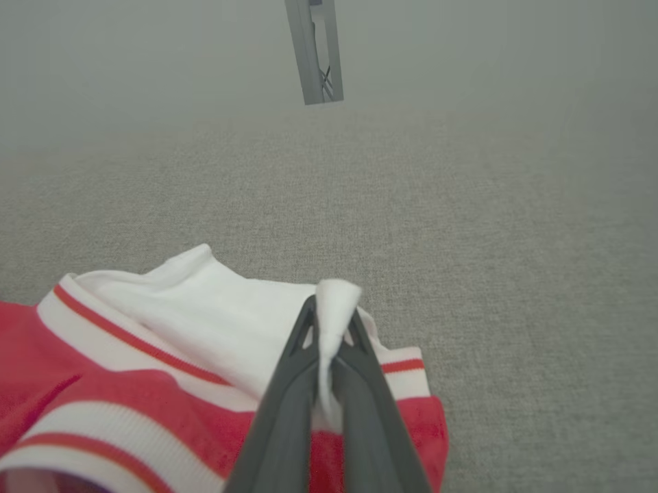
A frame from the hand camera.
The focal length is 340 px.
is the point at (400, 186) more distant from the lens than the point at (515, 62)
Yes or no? no
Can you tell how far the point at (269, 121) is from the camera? 31.1 cm
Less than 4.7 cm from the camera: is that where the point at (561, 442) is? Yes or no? no
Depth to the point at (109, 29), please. 54.1 cm
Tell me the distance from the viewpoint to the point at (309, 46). 57.0 cm
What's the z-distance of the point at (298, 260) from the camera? 17.2 cm
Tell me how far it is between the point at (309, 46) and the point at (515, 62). 33.6 cm
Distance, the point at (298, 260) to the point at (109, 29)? 60.8 cm
